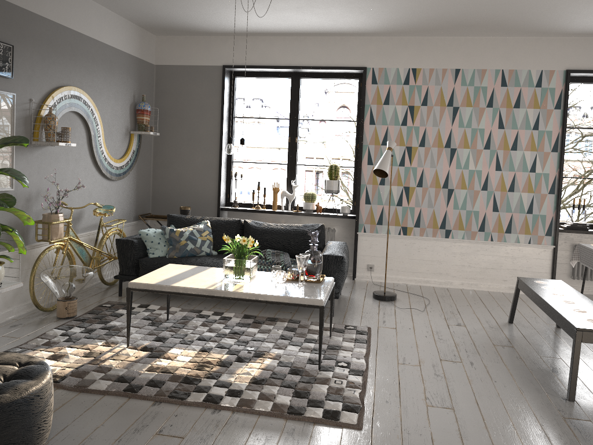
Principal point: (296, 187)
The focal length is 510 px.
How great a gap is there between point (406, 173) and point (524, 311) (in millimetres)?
2014

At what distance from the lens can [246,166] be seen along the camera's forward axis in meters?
38.5

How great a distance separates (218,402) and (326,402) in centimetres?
63

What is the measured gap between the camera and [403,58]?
6.19 metres

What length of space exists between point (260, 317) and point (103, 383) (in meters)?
1.72

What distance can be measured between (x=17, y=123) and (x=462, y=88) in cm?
472

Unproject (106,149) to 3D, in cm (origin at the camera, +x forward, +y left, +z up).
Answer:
(564, 209, 41)

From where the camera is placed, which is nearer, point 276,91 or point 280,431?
point 280,431

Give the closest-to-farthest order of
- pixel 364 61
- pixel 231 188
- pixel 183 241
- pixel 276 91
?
pixel 183 241 → pixel 364 61 → pixel 231 188 → pixel 276 91

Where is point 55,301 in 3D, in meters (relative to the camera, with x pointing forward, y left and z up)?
(4.90, 2.31, -1.09)

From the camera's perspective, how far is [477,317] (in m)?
4.99

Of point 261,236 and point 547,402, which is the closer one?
point 547,402

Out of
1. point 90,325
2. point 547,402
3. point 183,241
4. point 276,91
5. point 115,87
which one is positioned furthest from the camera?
point 276,91

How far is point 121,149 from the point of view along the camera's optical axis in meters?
6.02

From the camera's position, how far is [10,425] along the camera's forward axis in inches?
88.6

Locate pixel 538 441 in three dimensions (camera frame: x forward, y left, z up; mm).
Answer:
(2748, -1297, -1363)

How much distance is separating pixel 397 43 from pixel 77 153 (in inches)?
152

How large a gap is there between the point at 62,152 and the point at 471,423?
4.18 m

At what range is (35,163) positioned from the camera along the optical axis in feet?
15.0

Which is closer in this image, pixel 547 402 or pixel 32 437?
pixel 32 437

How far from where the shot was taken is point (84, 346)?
3.74m

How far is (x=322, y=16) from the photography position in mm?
5485

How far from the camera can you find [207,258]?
17.1 feet
